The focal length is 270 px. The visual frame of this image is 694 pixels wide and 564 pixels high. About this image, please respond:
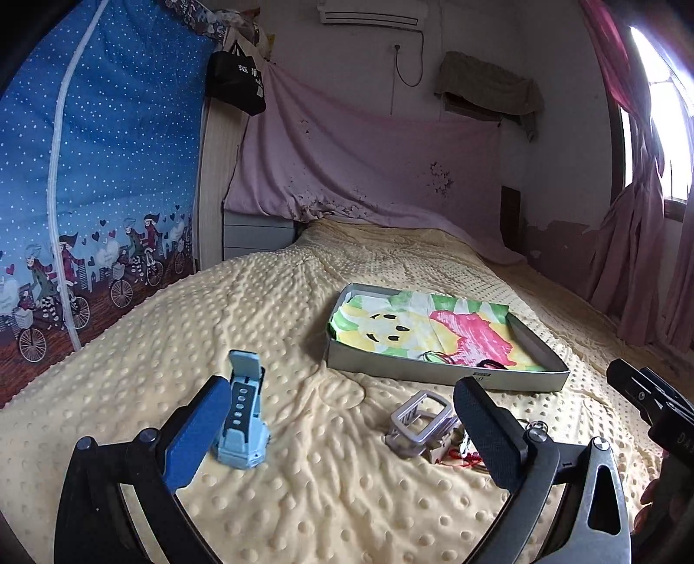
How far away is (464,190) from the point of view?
59.15 inches

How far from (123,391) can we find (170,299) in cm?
21.3

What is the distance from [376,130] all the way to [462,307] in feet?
4.839

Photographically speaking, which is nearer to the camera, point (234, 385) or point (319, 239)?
point (234, 385)

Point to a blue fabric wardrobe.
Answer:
(96,174)

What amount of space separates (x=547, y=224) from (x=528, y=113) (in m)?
0.820

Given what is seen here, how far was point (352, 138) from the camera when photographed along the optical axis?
145.9 centimetres

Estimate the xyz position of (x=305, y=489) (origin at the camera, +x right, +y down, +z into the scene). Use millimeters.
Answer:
(-25, 127, 148)

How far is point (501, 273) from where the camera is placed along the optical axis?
1.175m

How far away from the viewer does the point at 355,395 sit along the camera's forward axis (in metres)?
0.257

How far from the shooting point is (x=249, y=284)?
0.479 meters

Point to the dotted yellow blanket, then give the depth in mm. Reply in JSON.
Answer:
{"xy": [304, 499], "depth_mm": 141}

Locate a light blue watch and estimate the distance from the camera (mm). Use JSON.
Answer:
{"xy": [244, 419], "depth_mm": 161}

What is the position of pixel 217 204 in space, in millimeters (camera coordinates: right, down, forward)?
(-672, -527, 1258)

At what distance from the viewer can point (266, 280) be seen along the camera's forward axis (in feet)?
1.630

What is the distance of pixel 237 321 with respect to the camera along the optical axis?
1.119 ft

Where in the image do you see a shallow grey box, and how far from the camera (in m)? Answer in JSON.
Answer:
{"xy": [443, 373], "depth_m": 0.275}

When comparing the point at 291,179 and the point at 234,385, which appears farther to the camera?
the point at 291,179

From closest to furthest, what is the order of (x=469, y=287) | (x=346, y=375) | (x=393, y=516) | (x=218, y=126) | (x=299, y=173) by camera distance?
(x=393, y=516) → (x=346, y=375) → (x=469, y=287) → (x=218, y=126) → (x=299, y=173)

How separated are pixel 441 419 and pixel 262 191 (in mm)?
1380

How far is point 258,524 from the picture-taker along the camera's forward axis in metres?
0.118
